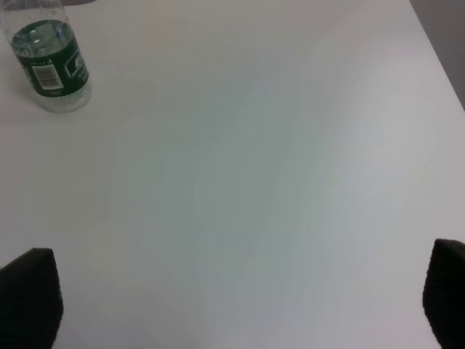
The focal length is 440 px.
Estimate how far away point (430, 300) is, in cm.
11.6
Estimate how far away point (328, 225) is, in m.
0.361
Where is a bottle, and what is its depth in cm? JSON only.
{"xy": [36, 27], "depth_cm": 38.4}
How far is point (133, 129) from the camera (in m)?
0.435
